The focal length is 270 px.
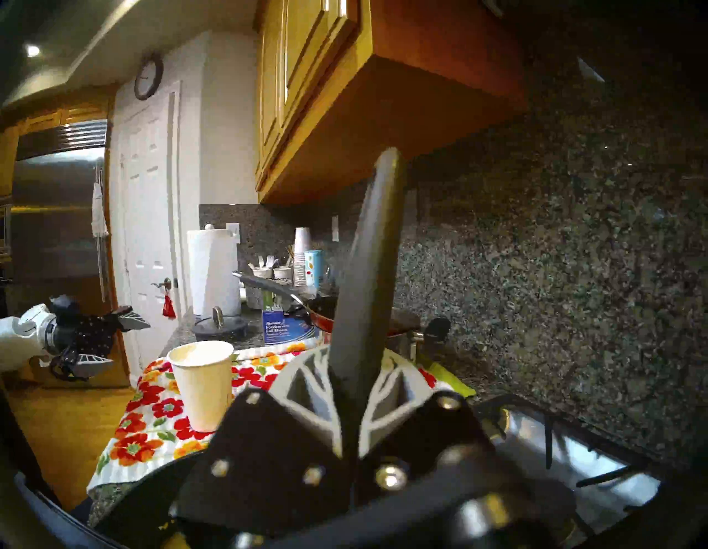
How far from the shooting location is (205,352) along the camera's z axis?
37.7 centimetres

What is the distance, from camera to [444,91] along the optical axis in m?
0.339

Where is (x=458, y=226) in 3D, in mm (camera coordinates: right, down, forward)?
(222, -93, 539)

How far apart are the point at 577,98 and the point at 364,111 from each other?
0.314m

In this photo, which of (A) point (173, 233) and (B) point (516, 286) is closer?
(B) point (516, 286)

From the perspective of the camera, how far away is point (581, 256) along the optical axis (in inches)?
12.80

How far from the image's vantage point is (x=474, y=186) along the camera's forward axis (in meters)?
0.491

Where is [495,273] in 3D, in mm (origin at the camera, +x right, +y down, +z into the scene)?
(260, 2, 461)

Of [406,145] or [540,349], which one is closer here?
[540,349]

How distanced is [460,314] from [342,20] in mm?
531

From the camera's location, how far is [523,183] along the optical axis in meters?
0.398

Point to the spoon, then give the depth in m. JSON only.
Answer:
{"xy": [367, 288], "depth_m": 0.079}

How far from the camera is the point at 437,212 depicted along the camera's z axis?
1.939 ft

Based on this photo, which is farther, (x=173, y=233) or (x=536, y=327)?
(x=173, y=233)

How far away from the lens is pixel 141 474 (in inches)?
9.36

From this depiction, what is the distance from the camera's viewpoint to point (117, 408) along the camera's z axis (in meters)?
1.647

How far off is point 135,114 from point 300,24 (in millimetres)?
1847

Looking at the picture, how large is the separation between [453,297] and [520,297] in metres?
0.155
